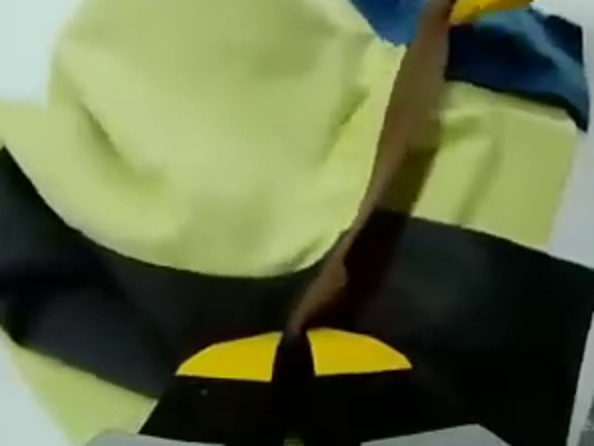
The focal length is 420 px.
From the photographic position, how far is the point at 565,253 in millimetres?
156

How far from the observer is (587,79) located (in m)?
0.197

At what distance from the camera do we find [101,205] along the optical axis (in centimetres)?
13.0

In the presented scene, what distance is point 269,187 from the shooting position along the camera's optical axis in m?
0.156

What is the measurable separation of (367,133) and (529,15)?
0.502ft

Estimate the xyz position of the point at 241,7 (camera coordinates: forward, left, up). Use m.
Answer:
(0.161, 0.024, 0.090)

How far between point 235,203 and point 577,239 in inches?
5.75

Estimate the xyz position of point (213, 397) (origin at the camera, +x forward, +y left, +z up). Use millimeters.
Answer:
(81, 17, -36)

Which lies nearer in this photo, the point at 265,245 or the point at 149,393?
the point at 149,393

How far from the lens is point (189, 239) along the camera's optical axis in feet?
0.443

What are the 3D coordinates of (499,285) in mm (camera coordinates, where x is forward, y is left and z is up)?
(142, -73, -25)

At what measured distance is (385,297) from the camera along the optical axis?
0.143m

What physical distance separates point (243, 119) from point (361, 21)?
3.10 inches

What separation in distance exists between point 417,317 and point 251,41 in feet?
0.416

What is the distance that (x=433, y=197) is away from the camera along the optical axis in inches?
6.49

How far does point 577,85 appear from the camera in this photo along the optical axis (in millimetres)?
190

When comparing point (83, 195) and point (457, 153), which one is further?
point (457, 153)

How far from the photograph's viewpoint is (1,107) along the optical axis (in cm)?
13.1

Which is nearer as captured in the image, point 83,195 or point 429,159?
point 83,195

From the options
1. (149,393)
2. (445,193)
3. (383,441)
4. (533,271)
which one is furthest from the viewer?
(445,193)

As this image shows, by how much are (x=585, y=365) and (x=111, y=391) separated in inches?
6.92

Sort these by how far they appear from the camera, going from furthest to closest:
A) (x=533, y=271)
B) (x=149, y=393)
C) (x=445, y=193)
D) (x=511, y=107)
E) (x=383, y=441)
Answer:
(x=511, y=107)
(x=445, y=193)
(x=533, y=271)
(x=149, y=393)
(x=383, y=441)
